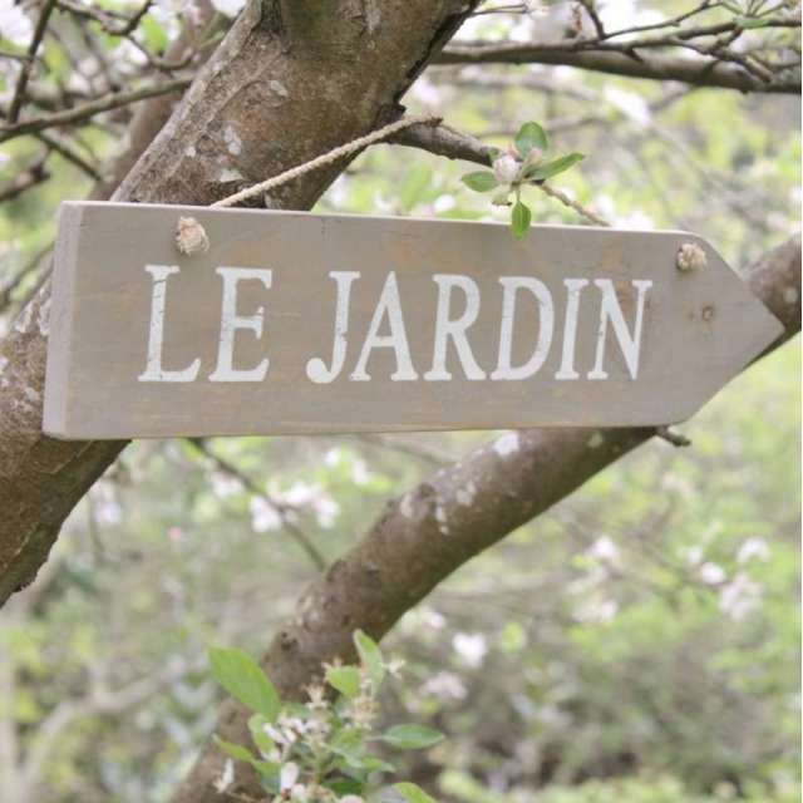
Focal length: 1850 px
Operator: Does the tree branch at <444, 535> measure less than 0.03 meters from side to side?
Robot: No.
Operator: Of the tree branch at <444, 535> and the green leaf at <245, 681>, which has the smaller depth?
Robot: The green leaf.
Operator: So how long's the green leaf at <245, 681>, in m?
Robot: 0.06 meters.
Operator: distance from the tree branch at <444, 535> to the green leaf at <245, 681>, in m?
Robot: 0.28 meters.
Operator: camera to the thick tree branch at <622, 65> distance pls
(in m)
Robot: 1.36 meters.
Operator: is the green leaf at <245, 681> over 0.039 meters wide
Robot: No.
